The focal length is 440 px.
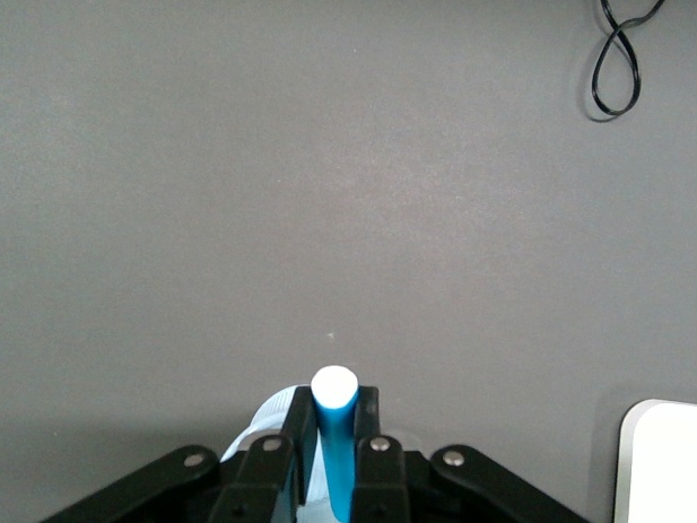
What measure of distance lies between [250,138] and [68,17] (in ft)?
0.499

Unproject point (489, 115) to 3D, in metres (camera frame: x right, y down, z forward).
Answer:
(0.108, -0.111, 0.331)

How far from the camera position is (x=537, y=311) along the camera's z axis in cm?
32.2

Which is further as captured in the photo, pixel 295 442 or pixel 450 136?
pixel 450 136

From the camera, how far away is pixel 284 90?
12.56 inches

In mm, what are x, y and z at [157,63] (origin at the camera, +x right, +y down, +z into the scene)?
(-136, -141, 313)

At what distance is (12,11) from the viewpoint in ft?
1.006

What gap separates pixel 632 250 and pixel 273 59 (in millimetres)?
307

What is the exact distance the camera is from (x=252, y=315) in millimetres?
305

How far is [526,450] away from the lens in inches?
12.37

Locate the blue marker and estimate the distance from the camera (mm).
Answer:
(334,437), 150 mm

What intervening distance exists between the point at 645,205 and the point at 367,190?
8.64 inches

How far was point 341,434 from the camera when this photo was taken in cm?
14.8

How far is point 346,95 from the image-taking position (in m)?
0.323

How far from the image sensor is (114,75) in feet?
1.015

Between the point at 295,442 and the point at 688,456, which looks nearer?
the point at 295,442

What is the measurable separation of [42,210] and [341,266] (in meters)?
0.208

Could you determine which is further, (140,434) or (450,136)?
(450,136)
